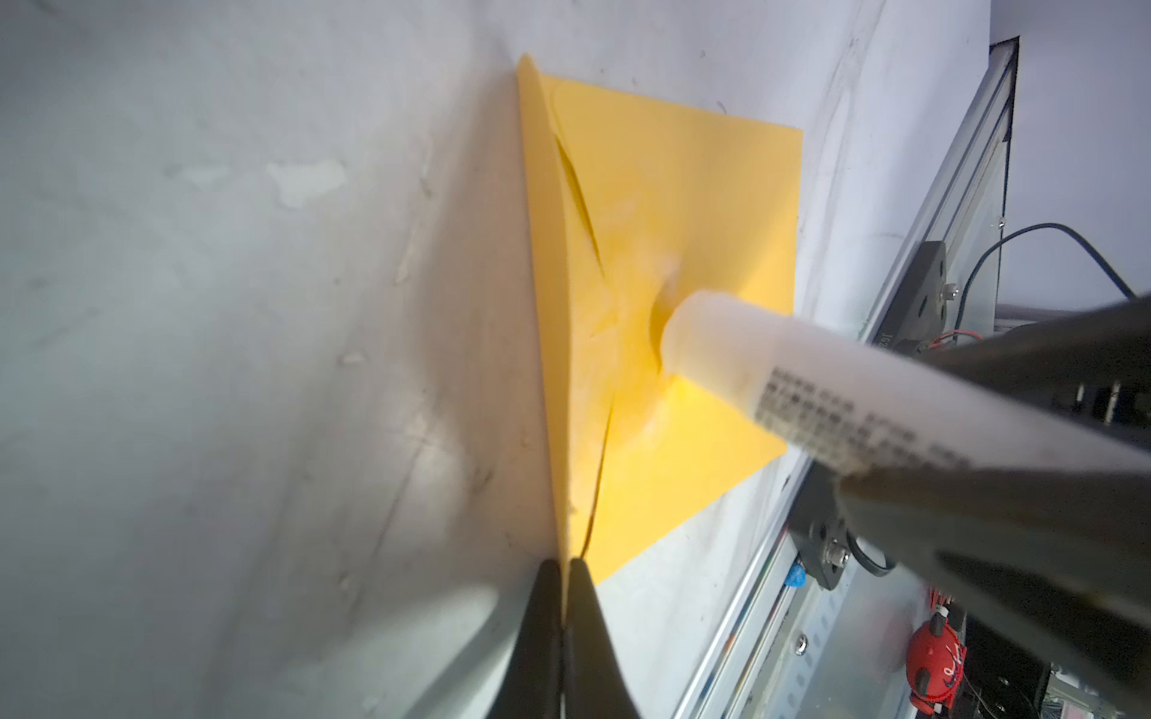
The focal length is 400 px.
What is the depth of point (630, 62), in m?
0.09
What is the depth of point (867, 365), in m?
0.08
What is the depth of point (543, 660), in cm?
6.6
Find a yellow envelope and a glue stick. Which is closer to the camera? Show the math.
Yellow envelope: pixel (661, 186), depth ≈ 9.7 cm
Glue stick: pixel (861, 405), depth ≈ 7.6 cm
Compare the depths: 7.6 < 9.7
Closer to the camera: glue stick
